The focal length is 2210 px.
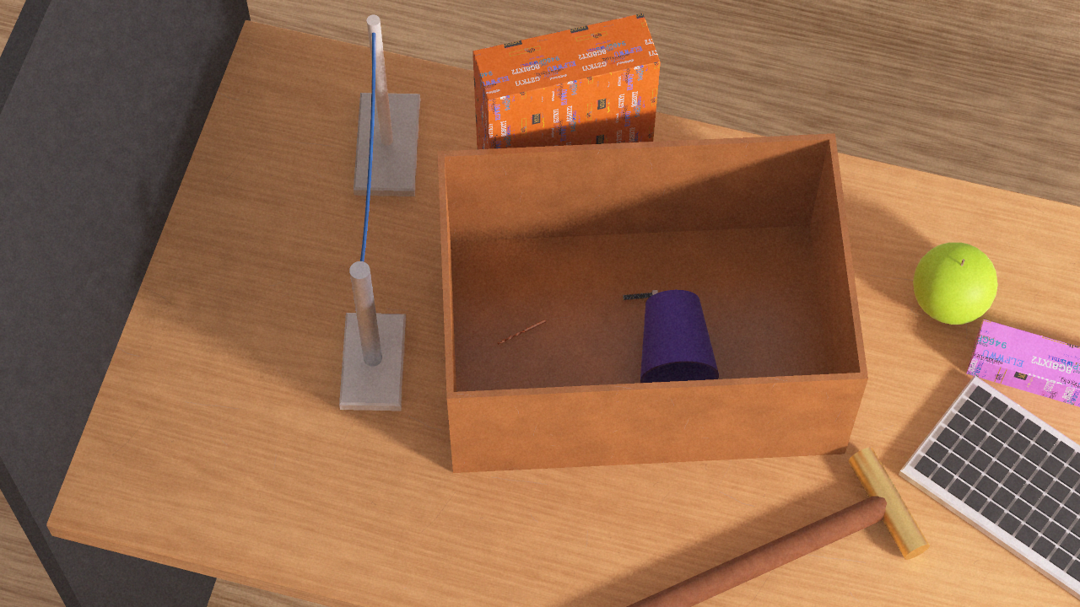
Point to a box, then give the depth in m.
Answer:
(569,88), 2.076 m

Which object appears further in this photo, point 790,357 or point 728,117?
point 728,117

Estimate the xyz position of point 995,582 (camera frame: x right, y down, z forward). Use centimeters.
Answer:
(42.9, 26.3, 207.9)

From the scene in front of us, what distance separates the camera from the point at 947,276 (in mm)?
2147

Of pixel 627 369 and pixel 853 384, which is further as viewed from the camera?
pixel 627 369

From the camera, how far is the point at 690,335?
211.6 cm

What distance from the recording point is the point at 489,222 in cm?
221.2

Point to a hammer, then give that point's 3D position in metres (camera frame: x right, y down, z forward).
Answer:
[807, 539], at (0.252, 0.221, 2.072)

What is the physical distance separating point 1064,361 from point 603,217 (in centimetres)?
47.4

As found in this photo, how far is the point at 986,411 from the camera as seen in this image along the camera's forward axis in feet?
7.037

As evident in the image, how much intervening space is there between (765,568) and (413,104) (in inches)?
24.41

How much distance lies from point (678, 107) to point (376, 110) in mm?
946

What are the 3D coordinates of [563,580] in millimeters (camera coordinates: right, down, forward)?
(22, 261, 2079)

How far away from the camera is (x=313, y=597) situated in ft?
6.838

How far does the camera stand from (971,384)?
2.158 metres

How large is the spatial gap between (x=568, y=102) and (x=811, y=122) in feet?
3.683

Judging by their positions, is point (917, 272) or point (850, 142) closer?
point (917, 272)

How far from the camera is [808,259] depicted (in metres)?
2.235

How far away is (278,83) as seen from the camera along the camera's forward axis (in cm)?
233.5
